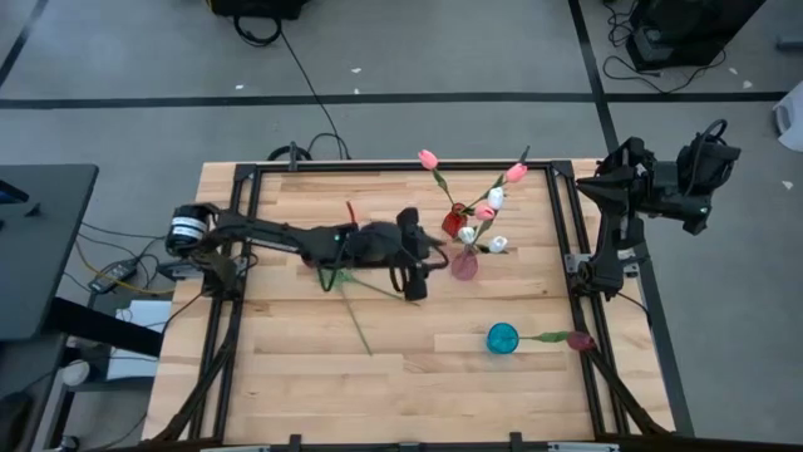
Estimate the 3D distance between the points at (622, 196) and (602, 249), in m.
0.327
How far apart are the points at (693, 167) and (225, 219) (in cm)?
75.6
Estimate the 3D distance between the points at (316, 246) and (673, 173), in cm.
57.8
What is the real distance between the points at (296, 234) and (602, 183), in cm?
53.4
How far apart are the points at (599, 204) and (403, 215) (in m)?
0.363
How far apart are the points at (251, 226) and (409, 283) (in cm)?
31.3
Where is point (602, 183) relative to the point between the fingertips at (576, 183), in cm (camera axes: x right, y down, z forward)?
4.5, 0.0, 0.2
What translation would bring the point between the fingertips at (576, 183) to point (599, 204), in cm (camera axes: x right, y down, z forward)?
3.9, 3.3, 0.3
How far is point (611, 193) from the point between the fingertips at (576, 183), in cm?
5.5
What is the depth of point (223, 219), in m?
0.664
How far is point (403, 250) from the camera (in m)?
0.761
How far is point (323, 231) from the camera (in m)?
0.736
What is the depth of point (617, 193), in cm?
63.9
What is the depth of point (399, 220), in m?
0.842
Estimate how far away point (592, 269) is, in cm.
91.4
